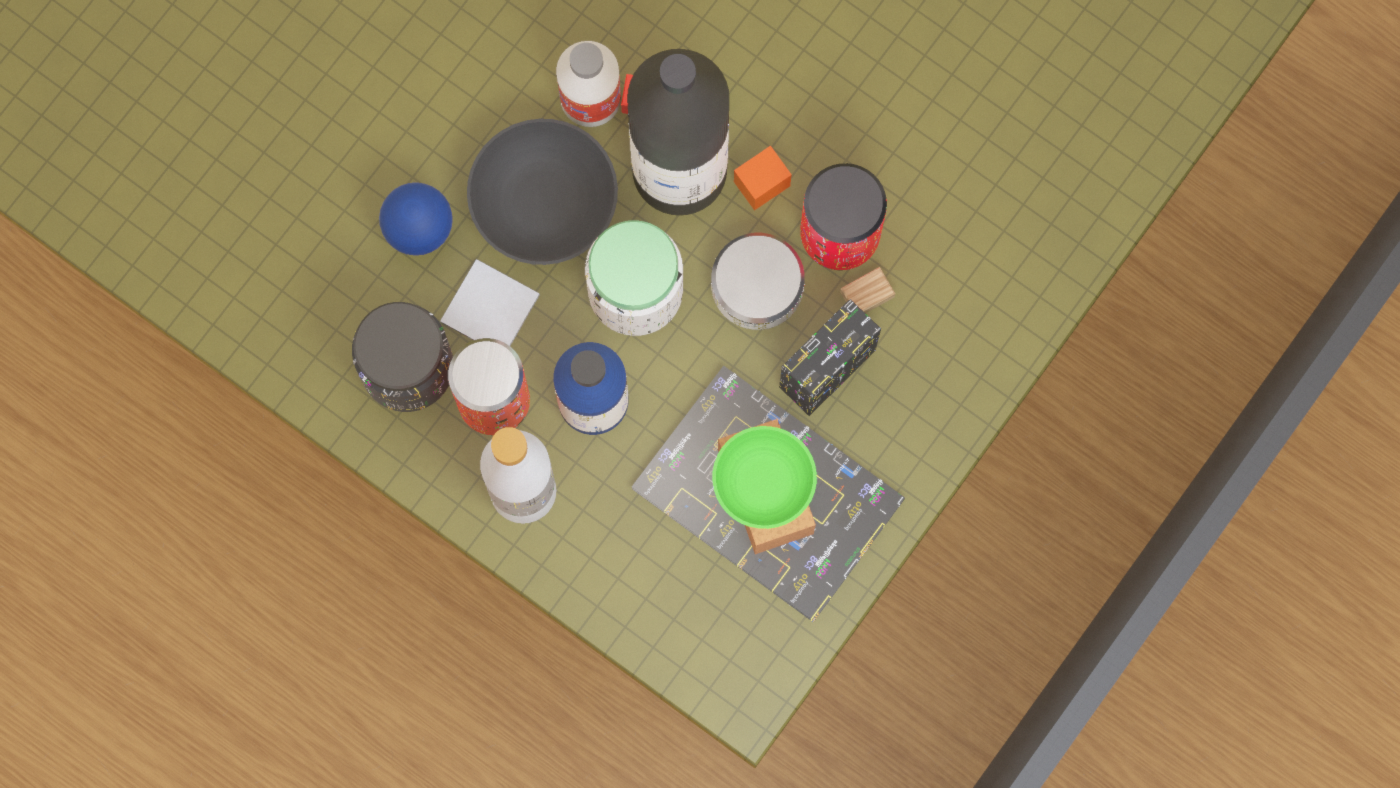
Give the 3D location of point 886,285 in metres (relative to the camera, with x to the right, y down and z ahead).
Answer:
(0.170, -0.099, 2.975)

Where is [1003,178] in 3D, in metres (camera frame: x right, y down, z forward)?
(0.281, -0.199, 3.012)

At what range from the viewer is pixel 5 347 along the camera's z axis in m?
3.758

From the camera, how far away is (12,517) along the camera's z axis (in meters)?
3.719

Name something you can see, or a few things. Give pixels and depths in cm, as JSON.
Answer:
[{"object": "bottle", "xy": [589, 83], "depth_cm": 292.3}, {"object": "ball", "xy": [415, 219], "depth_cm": 293.6}]

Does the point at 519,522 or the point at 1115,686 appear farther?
the point at 1115,686

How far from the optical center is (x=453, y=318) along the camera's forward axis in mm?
2979

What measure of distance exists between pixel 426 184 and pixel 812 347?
15.27 inches

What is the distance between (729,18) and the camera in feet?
9.981

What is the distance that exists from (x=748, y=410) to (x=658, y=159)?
0.266 meters

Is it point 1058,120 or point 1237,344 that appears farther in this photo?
point 1237,344

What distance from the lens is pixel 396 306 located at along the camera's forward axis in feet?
9.474

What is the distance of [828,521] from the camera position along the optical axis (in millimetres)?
2938

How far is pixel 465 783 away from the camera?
12.009 feet

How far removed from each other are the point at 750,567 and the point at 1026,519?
2.808ft

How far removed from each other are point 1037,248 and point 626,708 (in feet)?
3.032

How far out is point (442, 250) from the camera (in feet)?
9.837

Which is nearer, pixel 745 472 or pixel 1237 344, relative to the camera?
pixel 745 472
